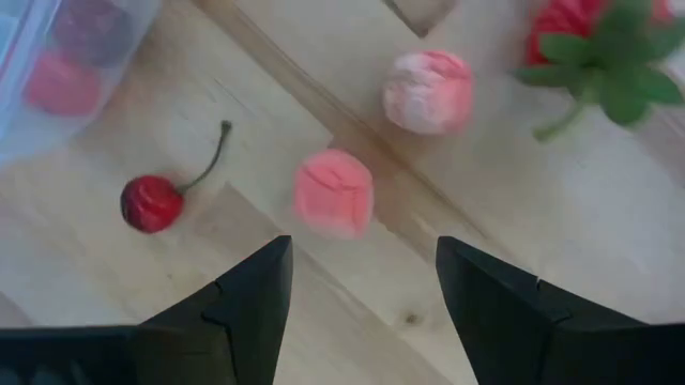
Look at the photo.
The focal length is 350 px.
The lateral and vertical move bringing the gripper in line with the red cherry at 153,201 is 8 cm left and 1 cm up.
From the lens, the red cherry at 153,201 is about 13 cm away.
